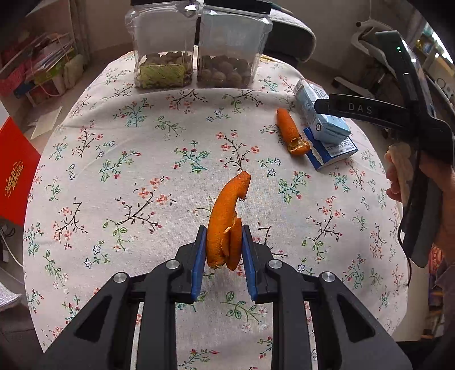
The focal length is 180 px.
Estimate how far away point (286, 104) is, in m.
0.247
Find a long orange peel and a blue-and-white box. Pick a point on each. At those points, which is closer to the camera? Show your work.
Long orange peel: at (223, 247), depth ≈ 10.1 cm
Blue-and-white box: at (329, 129), depth ≈ 18.3 cm
Depths: 10.1 < 18.3
Answer: long orange peel
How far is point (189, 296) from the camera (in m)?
0.063
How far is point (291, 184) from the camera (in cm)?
19.1
